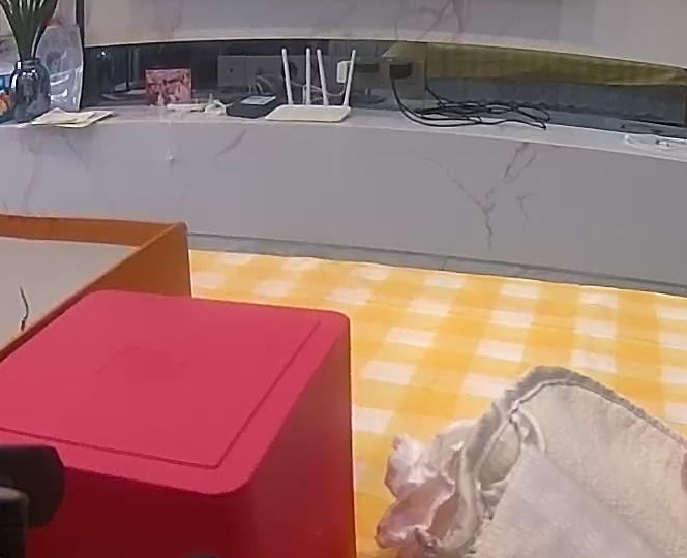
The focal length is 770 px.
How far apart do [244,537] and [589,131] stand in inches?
68.94

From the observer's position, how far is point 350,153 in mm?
1820

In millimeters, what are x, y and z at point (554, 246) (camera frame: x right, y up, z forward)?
(481, 80, 1746)

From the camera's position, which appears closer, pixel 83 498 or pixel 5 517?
pixel 5 517

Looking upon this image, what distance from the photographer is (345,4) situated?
193.9cm

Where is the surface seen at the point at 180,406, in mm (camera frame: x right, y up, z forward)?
(-51, -38, 234)

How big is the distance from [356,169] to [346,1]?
479 millimetres

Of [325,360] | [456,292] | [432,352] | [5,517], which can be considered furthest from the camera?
[456,292]

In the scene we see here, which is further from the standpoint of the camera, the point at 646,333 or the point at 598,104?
the point at 598,104

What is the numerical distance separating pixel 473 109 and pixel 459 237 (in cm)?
36.1

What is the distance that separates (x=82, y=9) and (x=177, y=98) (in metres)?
0.435

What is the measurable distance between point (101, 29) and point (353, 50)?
2.586 feet

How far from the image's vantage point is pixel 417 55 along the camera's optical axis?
193.9cm

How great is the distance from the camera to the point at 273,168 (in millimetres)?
1890

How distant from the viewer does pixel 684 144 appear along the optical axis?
5.632 feet

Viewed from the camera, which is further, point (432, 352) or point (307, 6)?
point (307, 6)

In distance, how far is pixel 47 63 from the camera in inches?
86.75

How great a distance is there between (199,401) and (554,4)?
70.52 inches

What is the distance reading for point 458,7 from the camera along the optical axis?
1859mm

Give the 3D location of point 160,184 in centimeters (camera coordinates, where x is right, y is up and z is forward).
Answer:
(-48.2, 25.3, 199.8)

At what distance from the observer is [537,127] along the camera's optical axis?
5.941ft

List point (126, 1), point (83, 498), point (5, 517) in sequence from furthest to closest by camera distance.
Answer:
point (126, 1) → point (83, 498) → point (5, 517)

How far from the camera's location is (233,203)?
6.400 feet
